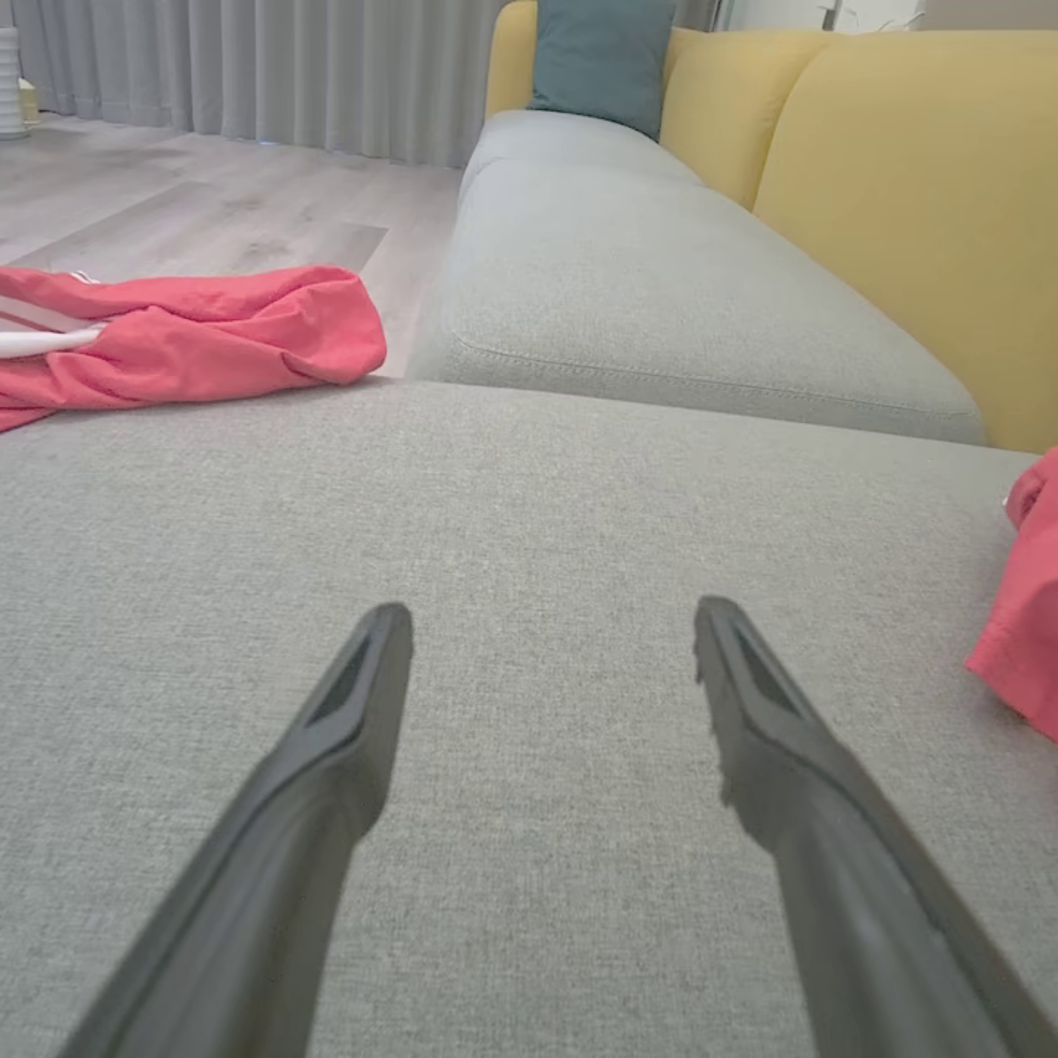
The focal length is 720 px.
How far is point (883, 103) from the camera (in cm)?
103.1
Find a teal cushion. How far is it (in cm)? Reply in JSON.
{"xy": [579, 46], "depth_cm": 234.5}
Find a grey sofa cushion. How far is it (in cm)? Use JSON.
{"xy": [625, 291], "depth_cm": 70.7}
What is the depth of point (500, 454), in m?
0.366
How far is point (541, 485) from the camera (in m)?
0.343
